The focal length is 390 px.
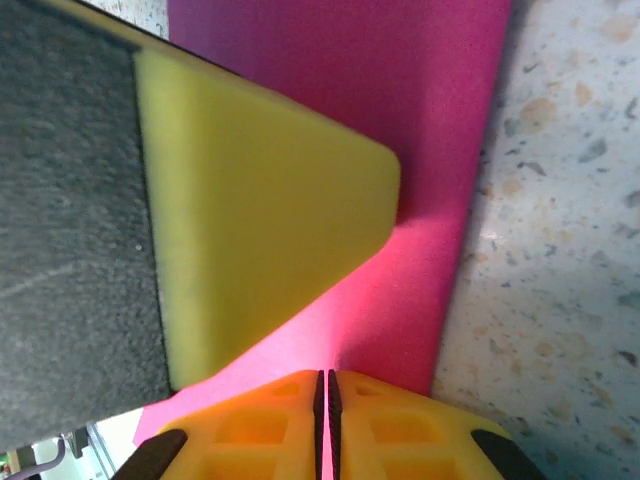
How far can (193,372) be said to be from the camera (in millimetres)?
43

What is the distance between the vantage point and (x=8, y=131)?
0.101 feet

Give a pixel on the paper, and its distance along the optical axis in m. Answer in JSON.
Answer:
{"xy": [400, 80], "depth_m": 0.067}

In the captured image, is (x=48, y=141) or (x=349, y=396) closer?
(x=48, y=141)

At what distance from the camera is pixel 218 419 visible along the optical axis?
67mm

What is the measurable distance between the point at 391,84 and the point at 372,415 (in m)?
0.058

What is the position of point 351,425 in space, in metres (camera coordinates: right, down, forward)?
(0.005, 0.030, 0.064)

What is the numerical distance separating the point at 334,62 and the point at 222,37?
0.138 ft

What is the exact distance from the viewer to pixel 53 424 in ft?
0.140

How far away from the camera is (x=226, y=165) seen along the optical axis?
0.036 meters

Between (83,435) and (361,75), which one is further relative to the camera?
(83,435)

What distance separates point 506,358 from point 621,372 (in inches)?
0.62

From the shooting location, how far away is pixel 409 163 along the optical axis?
0.069 m

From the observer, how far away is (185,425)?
0.213 ft

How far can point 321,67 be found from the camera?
3.11 inches

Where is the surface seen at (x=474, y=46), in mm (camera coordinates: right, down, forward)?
(23, -30, 58)

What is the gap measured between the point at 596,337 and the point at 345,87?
0.195 ft

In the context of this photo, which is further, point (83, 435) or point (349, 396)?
point (83, 435)
